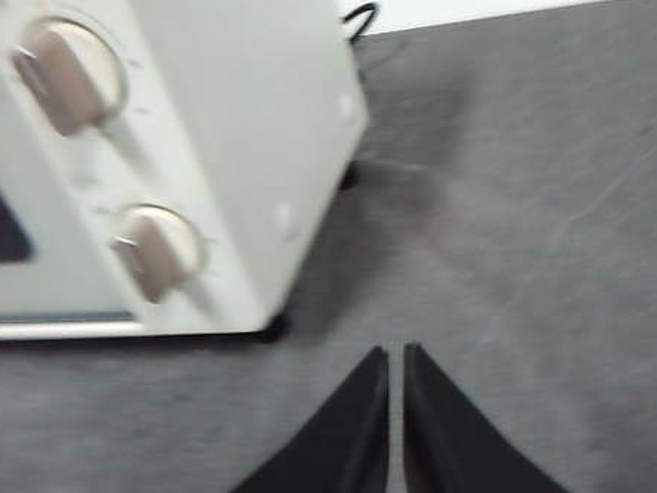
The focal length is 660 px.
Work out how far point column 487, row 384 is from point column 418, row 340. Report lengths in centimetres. 4.2cm.
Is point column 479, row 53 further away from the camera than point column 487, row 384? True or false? True.
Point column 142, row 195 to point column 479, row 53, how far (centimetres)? 40.6cm.
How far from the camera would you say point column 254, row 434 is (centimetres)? 28.6cm.
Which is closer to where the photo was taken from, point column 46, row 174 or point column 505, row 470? Point column 505, row 470.
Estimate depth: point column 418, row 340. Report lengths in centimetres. 30.5cm.
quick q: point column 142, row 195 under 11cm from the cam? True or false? False.
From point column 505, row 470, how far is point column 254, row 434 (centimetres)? 21.9cm.
